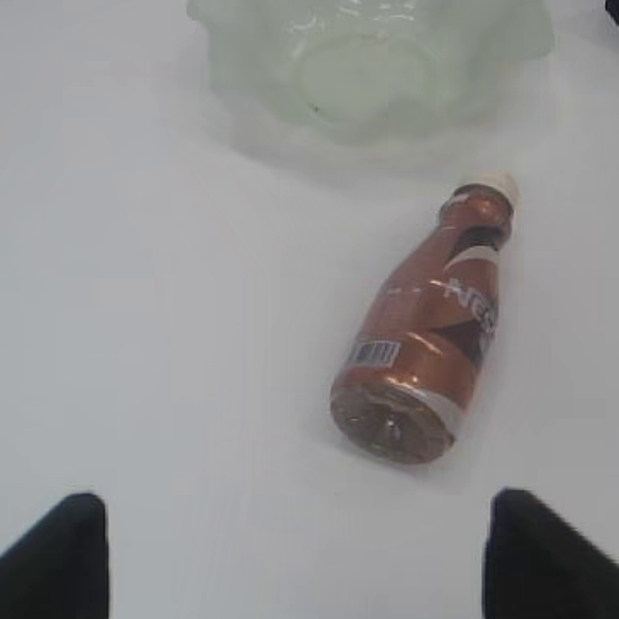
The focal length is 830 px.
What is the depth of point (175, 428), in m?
0.399
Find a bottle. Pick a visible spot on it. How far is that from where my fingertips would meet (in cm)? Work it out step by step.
Where the fingertips would meet: at (296, 552), depth ≈ 12.0 cm
Bottle: at (406, 380), depth ≈ 34.2 cm
Ahead = object depth − fingertip depth = 34.2 − 12.0 = 22.2 cm
Right of the fingertips ≈ 4.9 cm
Down from the fingertips ≈ -1.2 cm
Distance = √(ahead² + right² + down²) = √(22.2² + 4.9² + (-1.2)²) = 22.8 cm
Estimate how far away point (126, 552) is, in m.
0.362
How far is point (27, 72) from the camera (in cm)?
57.4
